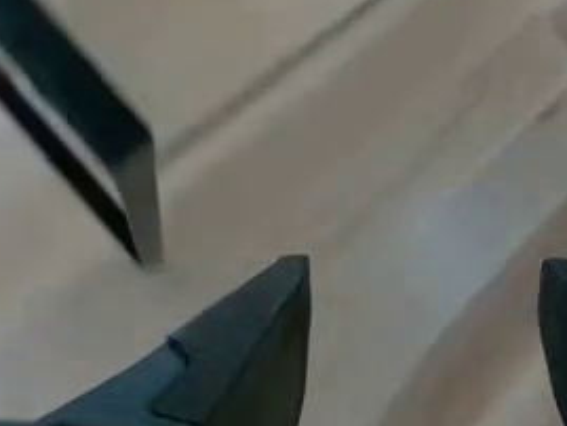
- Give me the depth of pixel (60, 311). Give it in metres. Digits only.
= 0.311
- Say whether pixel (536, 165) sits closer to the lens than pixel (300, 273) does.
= No.
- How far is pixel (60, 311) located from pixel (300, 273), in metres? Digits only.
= 0.234
